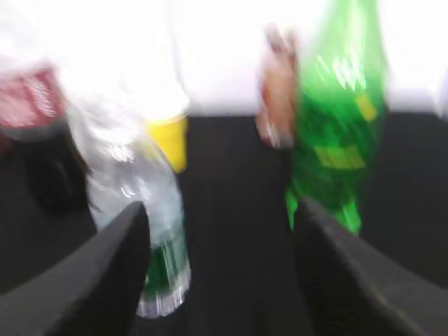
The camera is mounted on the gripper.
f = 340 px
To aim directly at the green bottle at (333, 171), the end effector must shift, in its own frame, down.
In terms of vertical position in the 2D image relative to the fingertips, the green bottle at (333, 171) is further up.
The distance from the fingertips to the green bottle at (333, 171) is 0.139 m.
